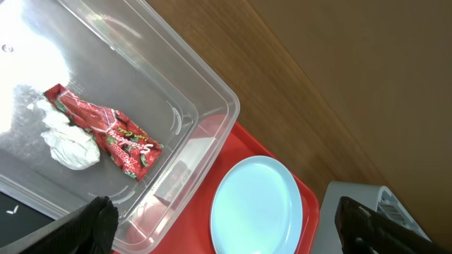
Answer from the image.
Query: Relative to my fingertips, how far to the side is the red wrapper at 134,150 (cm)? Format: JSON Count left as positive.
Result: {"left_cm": 11.0}
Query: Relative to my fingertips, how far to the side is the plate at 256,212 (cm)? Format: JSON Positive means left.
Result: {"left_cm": -5.0}
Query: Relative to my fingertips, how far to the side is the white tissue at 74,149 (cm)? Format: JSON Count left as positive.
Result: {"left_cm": 14.9}
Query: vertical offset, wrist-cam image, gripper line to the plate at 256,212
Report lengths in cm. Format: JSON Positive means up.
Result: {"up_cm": -21.6}
